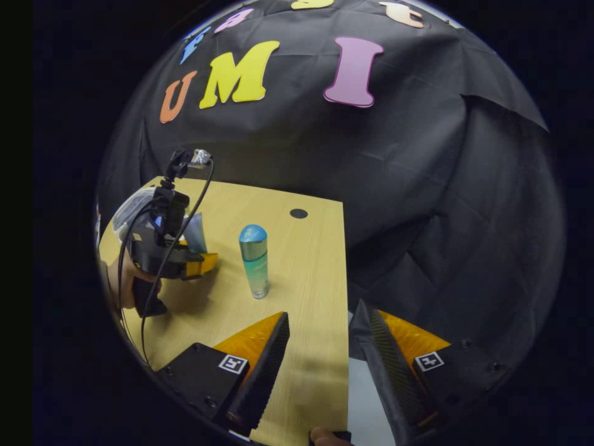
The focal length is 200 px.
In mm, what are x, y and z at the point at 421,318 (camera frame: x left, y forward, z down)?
(-559, 702, 487)

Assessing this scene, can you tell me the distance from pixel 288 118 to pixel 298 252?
51.5cm

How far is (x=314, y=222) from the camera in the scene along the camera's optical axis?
611 mm

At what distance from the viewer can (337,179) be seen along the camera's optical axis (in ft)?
2.372

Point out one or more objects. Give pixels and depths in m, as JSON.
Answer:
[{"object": "glossy teal bottle", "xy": [255, 260], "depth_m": 0.288}]

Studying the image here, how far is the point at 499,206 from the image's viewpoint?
408mm

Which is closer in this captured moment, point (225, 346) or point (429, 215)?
point (225, 346)

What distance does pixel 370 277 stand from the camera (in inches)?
38.29

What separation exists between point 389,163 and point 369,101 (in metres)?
0.270

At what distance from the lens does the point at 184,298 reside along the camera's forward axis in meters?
0.323

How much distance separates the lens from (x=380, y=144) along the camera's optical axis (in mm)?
623

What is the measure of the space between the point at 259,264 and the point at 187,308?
185 millimetres

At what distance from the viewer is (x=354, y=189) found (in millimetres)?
732

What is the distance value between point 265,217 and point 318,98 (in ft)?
1.602

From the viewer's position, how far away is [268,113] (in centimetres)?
62.6

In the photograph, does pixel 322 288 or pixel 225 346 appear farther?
pixel 322 288

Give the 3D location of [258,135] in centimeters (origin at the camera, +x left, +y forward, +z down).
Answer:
(15.0, 67.4, -36.3)
